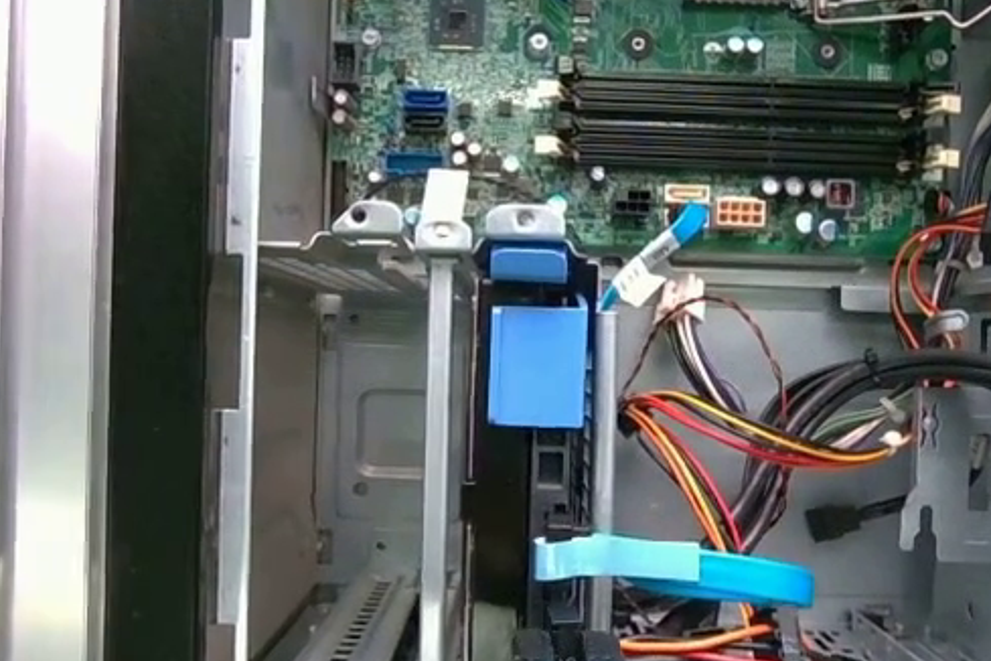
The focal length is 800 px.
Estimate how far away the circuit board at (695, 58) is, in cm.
31.3
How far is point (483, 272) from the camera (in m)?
0.18
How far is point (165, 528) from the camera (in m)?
0.16
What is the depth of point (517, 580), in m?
0.18
